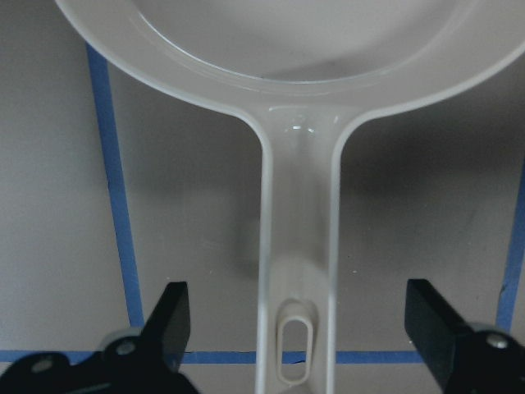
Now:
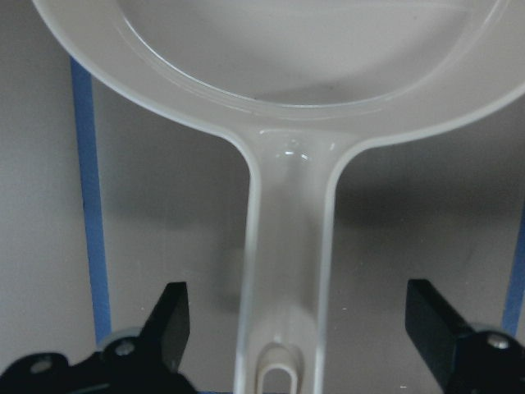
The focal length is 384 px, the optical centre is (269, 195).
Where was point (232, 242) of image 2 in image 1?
[247, 214]
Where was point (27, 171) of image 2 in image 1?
[55, 156]
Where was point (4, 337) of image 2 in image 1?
[44, 309]
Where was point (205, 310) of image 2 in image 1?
[225, 277]
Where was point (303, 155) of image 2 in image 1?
[309, 129]
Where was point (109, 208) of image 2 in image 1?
[132, 187]
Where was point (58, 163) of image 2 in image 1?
[83, 148]
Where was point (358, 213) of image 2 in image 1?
[364, 182]
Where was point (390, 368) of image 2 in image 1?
[399, 324]
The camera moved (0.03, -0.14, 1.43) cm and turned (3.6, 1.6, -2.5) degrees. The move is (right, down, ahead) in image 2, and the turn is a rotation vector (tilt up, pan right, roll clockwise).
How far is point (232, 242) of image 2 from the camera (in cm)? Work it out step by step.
In image 1: (247, 214)
Lens distortion: small
Corrected for the turn = (247, 214) rotated by (-3.6, -1.6, 2.5) degrees = (235, 237)
Parallax in y = 237 - 242 = -5 px, too small to triangulate
Depth by eye: about 21.0 cm
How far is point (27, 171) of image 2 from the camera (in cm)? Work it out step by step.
In image 1: (55, 156)
Lens distortion: small
Corrected for the turn = (55, 156) rotated by (-3.6, -1.6, 2.5) degrees = (43, 170)
Parallax in x = 43 - 27 = 16 px
Pixels from centre = 43 - 269 = -226 px
Depth = (focal length * move right - pixels from centre * move ahead) / parallax = (384 * 0.03 - (-226) * 1.43) / 16 = (11.52 - (-323.18)) / 16 = 334.7 / 16 = 20.9 cm
